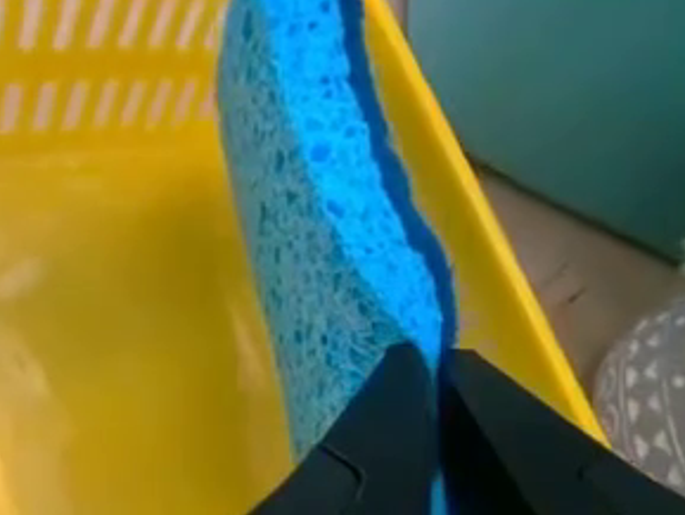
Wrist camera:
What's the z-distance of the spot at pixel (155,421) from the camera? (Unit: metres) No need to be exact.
The spot at pixel (155,421) sits about 0.17 metres away.
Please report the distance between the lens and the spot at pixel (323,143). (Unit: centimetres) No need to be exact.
Close to 12 centimetres.
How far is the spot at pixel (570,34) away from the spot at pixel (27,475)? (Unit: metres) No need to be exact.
0.17 metres
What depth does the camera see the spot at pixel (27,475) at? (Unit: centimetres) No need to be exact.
The spot at pixel (27,475) sits about 15 centimetres away.
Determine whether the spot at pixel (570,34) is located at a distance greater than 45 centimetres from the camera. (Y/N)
N
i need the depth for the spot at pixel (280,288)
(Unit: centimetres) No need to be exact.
Maybe 13 centimetres.
